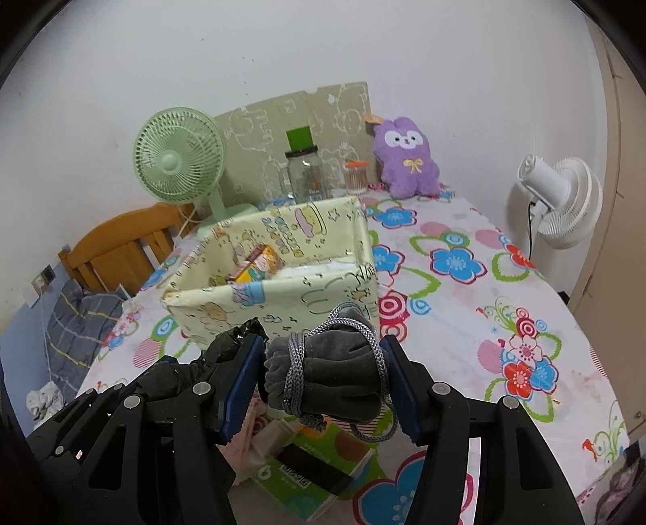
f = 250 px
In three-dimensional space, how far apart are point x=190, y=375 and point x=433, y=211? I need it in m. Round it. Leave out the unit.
0.46
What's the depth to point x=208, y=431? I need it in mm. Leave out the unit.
59
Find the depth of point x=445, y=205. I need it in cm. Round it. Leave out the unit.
44
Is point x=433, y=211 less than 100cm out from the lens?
Yes
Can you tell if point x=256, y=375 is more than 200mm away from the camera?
No
